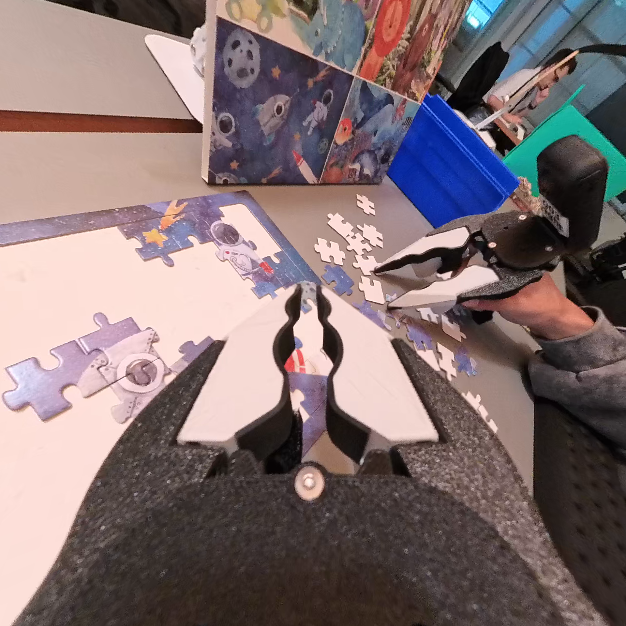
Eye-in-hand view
Operator: Looking at this photo, what's the depth of point (237,414)? Write numbers in words.
Robot: Seven centimetres
Operator: What's the camera's distance to point (554,416)? Write numbers in words.
Robot: Thirty-one centimetres
Operator: How far back from the lens is point (297,236)? Write numbers in words.
Robot: Twenty-seven centimetres
Operator: what depth is point (15,614) at
Write numbers in words.
Robot: Ten centimetres
Operator: How far away does point (69,431) sit from the point where this was shot? Write numbers in words.
Robot: Twelve centimetres
